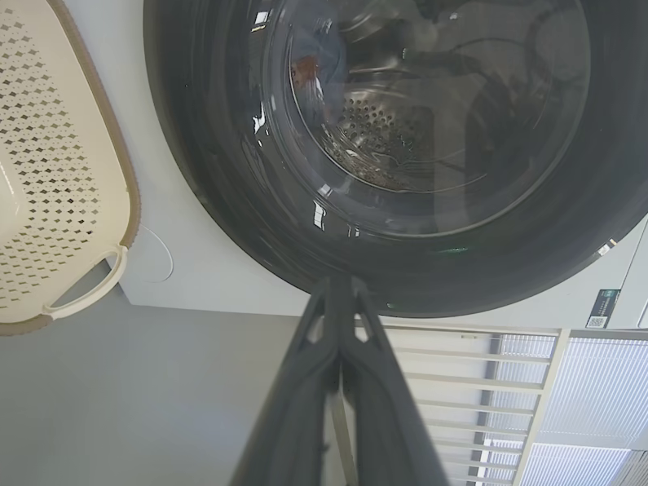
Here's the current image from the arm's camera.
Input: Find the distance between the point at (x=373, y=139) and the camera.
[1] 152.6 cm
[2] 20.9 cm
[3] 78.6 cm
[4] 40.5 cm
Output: [4] 40.5 cm
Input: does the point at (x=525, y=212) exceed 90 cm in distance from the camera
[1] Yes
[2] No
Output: [2] No
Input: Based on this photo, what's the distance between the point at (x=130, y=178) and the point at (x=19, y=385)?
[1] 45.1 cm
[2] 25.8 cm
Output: [2] 25.8 cm
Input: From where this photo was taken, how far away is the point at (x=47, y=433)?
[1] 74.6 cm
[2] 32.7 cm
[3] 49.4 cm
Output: [3] 49.4 cm
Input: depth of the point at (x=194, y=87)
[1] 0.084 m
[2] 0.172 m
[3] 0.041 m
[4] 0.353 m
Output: [4] 0.353 m
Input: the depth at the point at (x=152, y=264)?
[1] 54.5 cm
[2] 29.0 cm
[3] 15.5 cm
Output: [1] 54.5 cm
